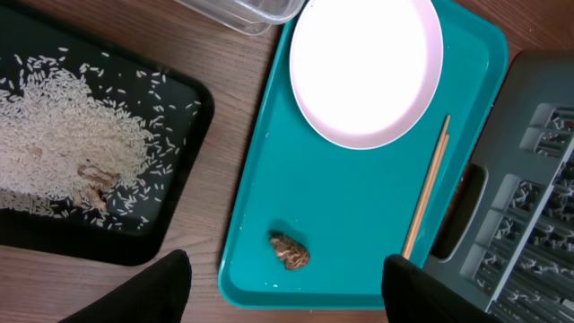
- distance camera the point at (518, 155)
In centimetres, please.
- It's roughly 36.7 centimetres from the lens.
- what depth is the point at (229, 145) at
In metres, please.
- The point at (229, 145) sits about 0.309 metres away.
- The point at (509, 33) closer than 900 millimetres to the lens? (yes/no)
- Yes.
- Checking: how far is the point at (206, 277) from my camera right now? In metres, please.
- Close to 0.345 metres.
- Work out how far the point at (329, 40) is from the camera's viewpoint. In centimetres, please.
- Approximately 30.5 centimetres.
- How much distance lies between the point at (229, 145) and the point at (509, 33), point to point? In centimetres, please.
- 39.5 centimetres
